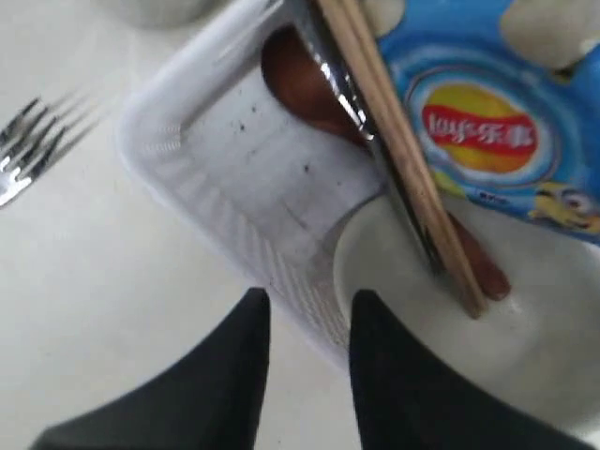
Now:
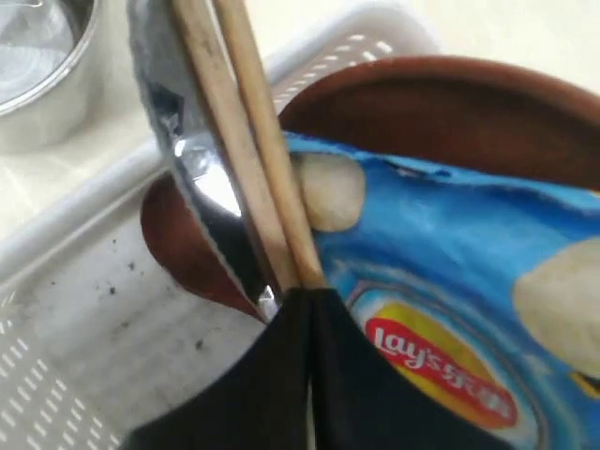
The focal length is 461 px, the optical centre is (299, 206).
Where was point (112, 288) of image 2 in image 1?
[241, 125]
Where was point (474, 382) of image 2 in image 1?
[502, 125]
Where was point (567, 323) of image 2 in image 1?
[532, 32]
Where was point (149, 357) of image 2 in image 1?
[272, 176]
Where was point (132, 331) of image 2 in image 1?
[259, 157]
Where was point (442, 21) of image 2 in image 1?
out of view
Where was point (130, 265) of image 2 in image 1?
[253, 109]
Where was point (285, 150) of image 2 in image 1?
out of view
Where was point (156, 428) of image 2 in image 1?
on the gripper
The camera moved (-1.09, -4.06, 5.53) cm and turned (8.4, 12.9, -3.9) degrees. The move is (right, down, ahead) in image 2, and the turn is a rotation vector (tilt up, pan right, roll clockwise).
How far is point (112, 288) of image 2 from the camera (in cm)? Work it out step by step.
Match in image 1: (241, 125)
Lens distortion: small
Without the rotation = (241, 125) rotated by (-8.4, -12.9, 3.9) degrees = (136, 184)
Shift in y = 184 - 288 = -104 px
Pixels from centre = 184 - 206 = -22 px
Depth = (focal length * move down - pixels from centre * move ahead) / shift = (461 * (-4.06) - (-22) * 5.53) / (-104) = (-1871.66 - (-121.66)) / (-104) = -1750 / (-104) = 16.8 cm
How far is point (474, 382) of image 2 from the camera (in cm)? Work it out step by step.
Match in image 1: (502, 125)
Lens distortion: small
Without the rotation = (502, 125) rotated by (-8.4, -12.9, 3.9) degrees = (388, 206)
Shift in y = 206 - 382 = -176 px
Pixels from centre = 206 - 206 = 0 px
Depth = (focal length * move down - pixels from centre * move ahead) / shift = (461 * (-4.06) - 0 * 5.53) / (-176) = (-1871.66 - 0) / (-176) = -1871.66 / (-176) = 10.6 cm
